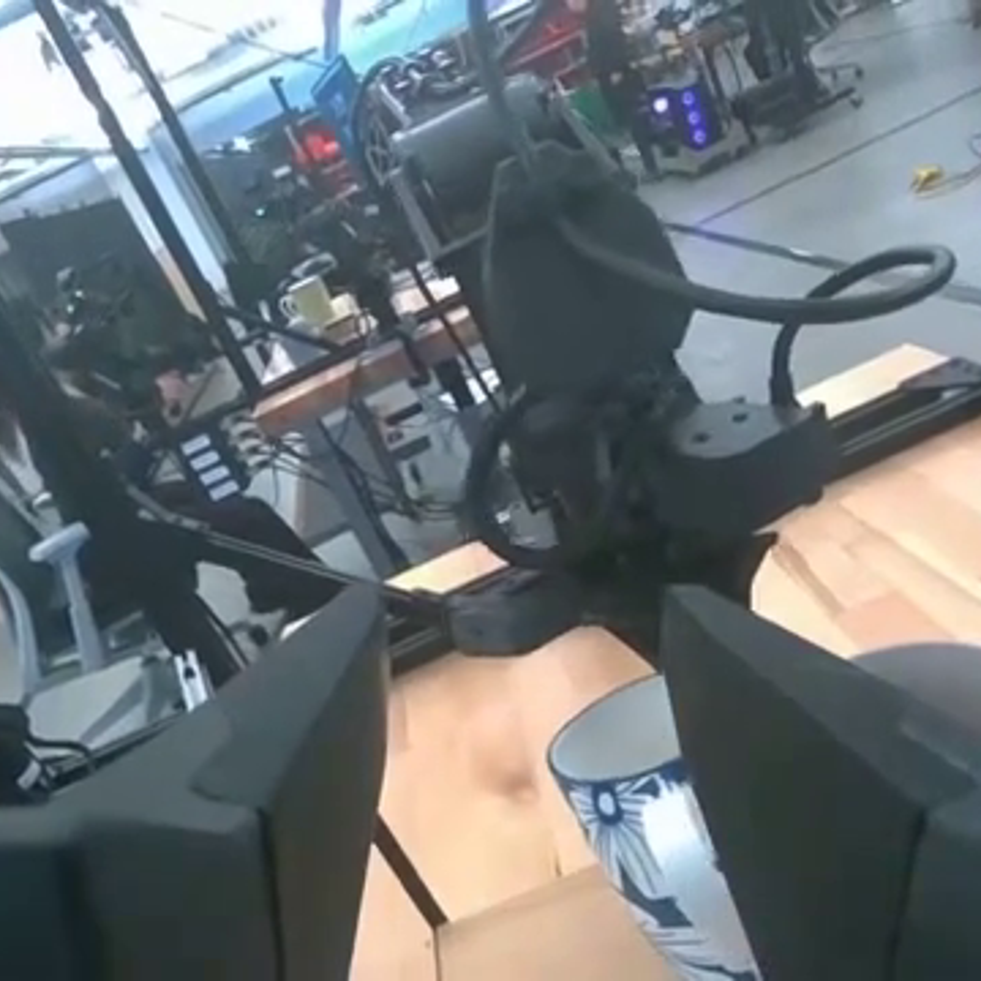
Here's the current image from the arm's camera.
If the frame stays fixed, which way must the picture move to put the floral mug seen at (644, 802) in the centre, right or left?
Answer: Left
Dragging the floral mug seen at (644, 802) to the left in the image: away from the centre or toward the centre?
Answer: Toward the centre
